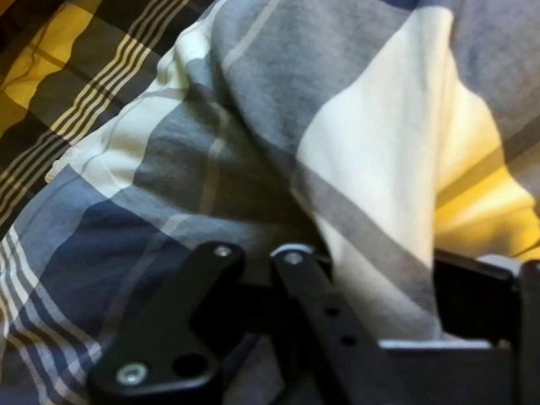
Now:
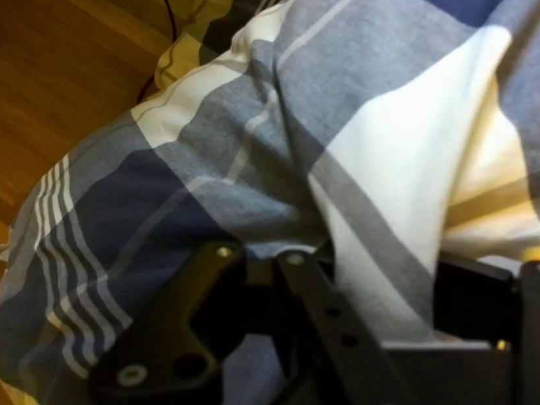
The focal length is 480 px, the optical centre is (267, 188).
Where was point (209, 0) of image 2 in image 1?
out of view
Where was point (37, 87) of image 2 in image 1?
out of view
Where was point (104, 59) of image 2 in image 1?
out of view
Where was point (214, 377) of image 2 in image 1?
on the gripper
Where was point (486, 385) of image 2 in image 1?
on the gripper
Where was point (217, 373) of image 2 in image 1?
on the gripper
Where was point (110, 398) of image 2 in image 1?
on the gripper
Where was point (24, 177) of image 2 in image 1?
out of view
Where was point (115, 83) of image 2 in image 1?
out of view
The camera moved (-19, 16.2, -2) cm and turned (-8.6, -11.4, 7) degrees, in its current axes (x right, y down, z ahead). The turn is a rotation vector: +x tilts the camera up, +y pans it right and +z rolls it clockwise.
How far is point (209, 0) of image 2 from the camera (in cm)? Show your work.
In image 1: out of view, so can't triangulate
Estimated depth ~ 73.0 cm
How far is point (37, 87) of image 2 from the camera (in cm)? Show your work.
In image 1: out of view, so can't triangulate
Estimated depth ~ 143.6 cm
